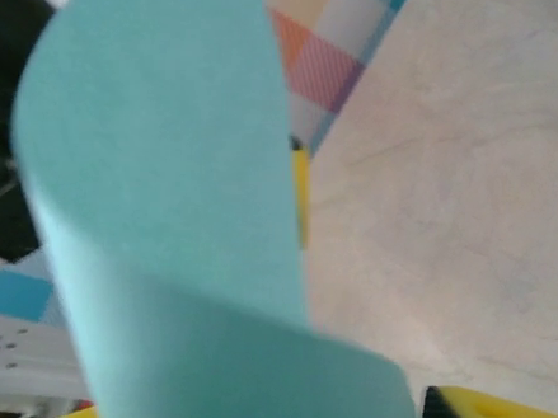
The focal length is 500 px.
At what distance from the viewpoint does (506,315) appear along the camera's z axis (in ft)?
1.248

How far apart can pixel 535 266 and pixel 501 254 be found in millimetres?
33

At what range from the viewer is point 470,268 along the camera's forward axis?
42.6cm

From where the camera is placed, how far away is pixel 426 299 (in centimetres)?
45.7

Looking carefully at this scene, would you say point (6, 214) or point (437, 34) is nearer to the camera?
point (6, 214)

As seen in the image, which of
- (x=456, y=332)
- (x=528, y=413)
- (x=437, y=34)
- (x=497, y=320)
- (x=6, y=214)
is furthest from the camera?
(x=437, y=34)

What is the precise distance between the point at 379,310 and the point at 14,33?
40.2 cm

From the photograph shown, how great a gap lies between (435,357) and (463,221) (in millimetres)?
125

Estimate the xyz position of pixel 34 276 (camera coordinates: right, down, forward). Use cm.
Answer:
(-37.1, 10.3, 76.7)

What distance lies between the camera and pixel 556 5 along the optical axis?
17.46 inches

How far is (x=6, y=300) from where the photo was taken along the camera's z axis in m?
0.768

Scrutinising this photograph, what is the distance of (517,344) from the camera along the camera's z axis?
0.363 meters

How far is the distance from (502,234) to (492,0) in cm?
26.8

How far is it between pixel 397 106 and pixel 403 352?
0.982ft

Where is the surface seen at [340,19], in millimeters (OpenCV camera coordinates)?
(89, -274, 728)

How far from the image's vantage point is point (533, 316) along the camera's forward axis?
36.0 cm

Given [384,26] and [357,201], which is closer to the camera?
[357,201]

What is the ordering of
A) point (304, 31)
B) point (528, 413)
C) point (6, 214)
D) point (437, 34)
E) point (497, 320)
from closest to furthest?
point (528, 413), point (6, 214), point (497, 320), point (437, 34), point (304, 31)

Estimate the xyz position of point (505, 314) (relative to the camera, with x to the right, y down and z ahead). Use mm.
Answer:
(178, 83, 382)

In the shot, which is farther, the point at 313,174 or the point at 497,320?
the point at 313,174

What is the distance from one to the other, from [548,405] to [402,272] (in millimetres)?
192

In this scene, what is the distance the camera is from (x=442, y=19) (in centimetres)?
58.4

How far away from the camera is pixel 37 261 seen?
29.76 inches
